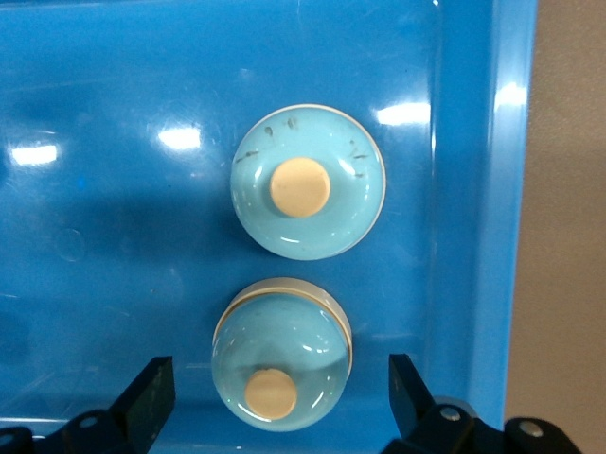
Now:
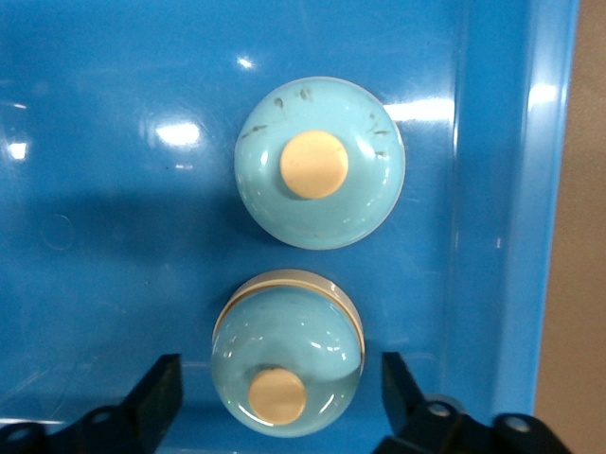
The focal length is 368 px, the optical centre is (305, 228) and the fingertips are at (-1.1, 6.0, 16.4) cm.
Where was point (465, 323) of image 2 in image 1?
[444, 323]
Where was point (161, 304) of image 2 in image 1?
[165, 309]
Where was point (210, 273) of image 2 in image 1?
[211, 281]
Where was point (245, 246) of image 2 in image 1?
[243, 255]
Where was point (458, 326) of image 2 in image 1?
[439, 326]
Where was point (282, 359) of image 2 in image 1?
[275, 361]
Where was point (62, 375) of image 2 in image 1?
[70, 377]
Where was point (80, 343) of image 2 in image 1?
[88, 347]
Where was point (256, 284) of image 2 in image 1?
[252, 291]
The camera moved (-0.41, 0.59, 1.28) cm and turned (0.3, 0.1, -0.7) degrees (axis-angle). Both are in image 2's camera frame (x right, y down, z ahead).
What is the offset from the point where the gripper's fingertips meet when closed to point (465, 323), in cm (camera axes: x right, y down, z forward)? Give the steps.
Match in image 1: (444, 323)
Lens distortion: small
Without the rotation = (444, 323) rotated by (-0.3, -0.1, 0.7) degrees = (442, 327)
Shift in x = 442 - 465 = -23 px
Pixels from centre = 442 - 305 = 137 px
Depth = (focal length × move right - pixels from centre × move ahead) / shift = (368 × (-0.41) - 137 × 1.28) / (-23) = (-150.88 - 175.36) / (-23) = -326.24 / (-23) = 14.2 cm
Right of the camera = (x - centre x) × depth / focal length = (465 - 305) × 14.2 / 368 = 6.2 cm
Down from the camera = (y - centre y) × depth / focal length = (323 - 228) × 14.2 / 368 = 3.7 cm
Offset = (right, down, depth) - fingertips = (6.2, 3.7, 14.2) - (-1.1, 6.0, 16.4) = (7.3, -2.3, -2.2) cm
Is that point where the fingertips would close? no
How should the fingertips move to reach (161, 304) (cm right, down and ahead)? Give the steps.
Match in image 1: (165, 309)
Lens distortion: small
Without the rotation = (165, 309) rotated by (-0.3, -0.1, 0.7) degrees = (163, 309)
Shift in y = 309 - 304 = 5 px, too small to triangulate
Estimated depth ≈ 16.5 cm
Right of the camera = (x - centre x) × depth / focal length = (161 - 305) × 16.5 / 368 = -6.5 cm
Down from the camera = (y - centre y) × depth / focal length = (304 - 228) × 16.5 / 368 = 3.4 cm
Offset = (right, down, depth) - fingertips = (-6.5, 3.4, 16.5) - (-1.1, 6.0, 16.4) = (-5.4, -2.6, 0.1) cm
Is that point where the fingertips would close? no
